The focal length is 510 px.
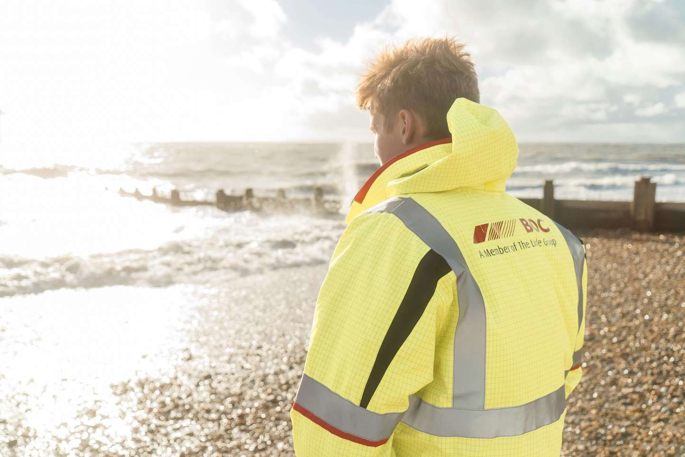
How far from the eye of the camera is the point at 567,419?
12.6ft

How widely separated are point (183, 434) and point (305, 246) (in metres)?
7.87

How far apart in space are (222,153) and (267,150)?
5.80 m

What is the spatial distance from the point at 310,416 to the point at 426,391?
29 centimetres

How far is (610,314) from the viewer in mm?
5980

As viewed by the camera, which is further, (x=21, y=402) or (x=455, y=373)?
(x=21, y=402)

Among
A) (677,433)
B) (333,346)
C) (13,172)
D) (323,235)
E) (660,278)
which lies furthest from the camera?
(13,172)

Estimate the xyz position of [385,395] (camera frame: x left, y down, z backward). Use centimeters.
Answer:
(-10, 38, -115)

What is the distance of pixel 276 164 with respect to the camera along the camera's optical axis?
1861 inches

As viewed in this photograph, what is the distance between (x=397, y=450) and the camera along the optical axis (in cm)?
132

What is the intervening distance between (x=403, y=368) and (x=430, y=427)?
0.21 metres

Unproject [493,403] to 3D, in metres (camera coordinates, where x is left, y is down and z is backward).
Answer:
(-0.37, 0.42, -1.23)

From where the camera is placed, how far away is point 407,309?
1.13 m

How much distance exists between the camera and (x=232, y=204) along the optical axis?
65.8ft

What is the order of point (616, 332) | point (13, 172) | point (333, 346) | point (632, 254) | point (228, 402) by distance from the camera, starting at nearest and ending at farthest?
1. point (333, 346)
2. point (228, 402)
3. point (616, 332)
4. point (632, 254)
5. point (13, 172)

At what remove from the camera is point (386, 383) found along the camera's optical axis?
3.76 feet

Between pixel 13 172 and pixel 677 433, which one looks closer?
pixel 677 433

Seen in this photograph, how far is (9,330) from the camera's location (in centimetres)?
612

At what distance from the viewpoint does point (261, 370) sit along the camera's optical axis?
15.9 ft

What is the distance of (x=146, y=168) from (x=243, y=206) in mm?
27002

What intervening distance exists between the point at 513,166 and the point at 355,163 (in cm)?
4577

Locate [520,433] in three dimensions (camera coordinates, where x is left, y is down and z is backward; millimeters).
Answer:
(-447, 515, -1279)

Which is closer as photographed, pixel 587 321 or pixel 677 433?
pixel 677 433
